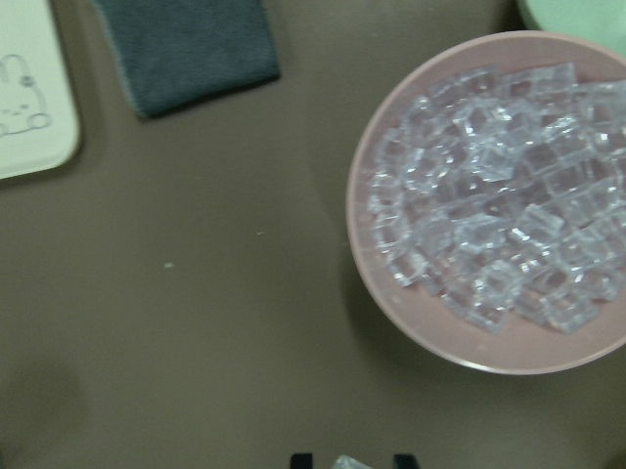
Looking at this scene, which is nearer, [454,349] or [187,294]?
[454,349]

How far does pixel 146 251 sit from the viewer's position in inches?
15.03

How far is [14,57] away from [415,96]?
1.082 feet

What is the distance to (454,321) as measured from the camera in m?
0.31

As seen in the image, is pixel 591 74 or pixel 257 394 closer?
pixel 591 74

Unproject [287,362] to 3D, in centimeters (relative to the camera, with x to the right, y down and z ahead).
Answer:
(-2.3, 10.9, 38.1)

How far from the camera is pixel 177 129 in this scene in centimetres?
36.9

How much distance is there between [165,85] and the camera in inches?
13.88

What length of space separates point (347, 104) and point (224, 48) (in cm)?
10.4

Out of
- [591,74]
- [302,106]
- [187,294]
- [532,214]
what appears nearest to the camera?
[591,74]

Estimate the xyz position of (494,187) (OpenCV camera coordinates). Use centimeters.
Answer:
(11.9, -3.0, 29.9)

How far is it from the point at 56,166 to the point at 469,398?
1.279ft

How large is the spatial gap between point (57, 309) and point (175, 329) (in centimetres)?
10.7

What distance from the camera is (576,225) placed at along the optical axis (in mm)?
292

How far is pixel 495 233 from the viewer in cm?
30.6

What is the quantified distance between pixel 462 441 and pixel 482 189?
0.707 ft

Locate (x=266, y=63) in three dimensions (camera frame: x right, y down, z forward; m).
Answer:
(-0.037, -0.130, 0.346)

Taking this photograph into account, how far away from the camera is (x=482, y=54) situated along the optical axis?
26.5 cm

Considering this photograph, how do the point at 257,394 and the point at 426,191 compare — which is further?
the point at 257,394

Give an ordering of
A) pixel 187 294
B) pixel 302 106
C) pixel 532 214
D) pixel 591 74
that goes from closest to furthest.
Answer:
pixel 591 74 → pixel 532 214 → pixel 302 106 → pixel 187 294

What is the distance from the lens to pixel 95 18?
0.36m

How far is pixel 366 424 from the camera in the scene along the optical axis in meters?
0.38

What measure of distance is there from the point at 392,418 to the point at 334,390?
0.05m
